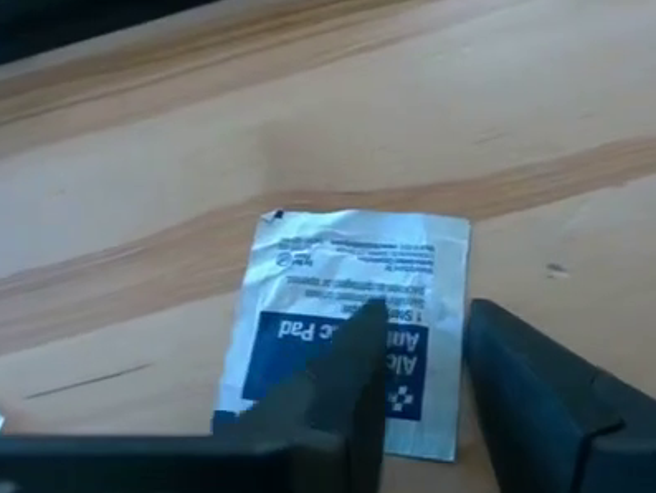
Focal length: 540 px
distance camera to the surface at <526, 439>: 7.4 centimeters.
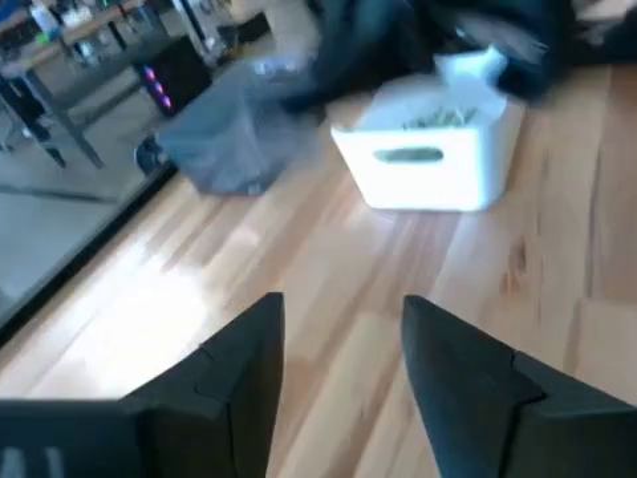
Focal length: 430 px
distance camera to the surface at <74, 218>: 269.8 centimeters.
